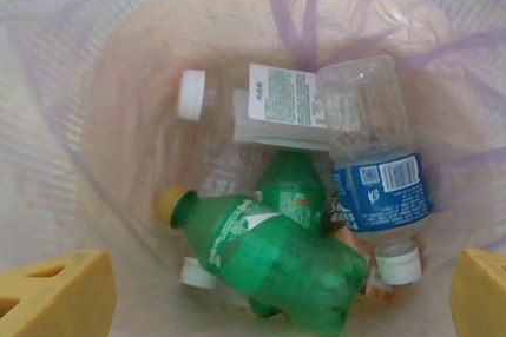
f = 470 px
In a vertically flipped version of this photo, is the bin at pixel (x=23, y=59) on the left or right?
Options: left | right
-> left
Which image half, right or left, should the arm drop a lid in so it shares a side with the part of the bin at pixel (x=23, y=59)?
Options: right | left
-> left
